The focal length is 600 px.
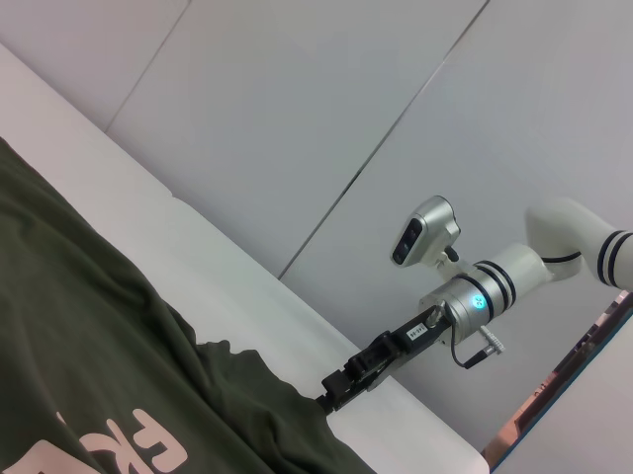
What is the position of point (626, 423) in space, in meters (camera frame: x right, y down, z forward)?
(1.163, 0.672, 2.233)

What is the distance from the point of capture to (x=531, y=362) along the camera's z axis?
32.06 inches

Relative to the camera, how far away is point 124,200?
0.734 m

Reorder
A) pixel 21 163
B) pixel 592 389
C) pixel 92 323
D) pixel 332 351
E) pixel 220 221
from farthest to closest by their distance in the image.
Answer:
pixel 592 389
pixel 220 221
pixel 332 351
pixel 21 163
pixel 92 323

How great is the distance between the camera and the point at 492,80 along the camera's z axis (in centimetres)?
81.8

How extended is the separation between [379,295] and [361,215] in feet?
0.388

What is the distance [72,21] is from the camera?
3.224 feet

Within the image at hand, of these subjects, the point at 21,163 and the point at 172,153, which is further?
the point at 172,153

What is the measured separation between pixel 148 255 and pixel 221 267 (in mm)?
136

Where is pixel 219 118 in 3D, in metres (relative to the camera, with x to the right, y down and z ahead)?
(-0.138, -0.187, 0.922)

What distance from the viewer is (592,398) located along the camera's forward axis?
2.280 metres

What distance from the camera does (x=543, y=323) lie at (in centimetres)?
80.9

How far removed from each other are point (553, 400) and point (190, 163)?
194.9 centimetres

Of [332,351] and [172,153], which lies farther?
[172,153]

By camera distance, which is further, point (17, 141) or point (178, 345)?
point (17, 141)

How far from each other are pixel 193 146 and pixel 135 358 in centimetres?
55.9

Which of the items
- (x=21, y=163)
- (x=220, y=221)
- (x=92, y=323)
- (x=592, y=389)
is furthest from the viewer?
(x=592, y=389)

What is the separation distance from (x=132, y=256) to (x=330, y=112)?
402 millimetres

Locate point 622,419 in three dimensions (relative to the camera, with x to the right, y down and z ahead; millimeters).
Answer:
(1151, 659, 2239)

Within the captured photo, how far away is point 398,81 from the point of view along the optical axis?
33.47 inches

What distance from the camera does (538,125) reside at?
2.640 ft

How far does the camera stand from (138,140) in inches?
37.72

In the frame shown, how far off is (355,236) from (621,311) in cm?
188.4
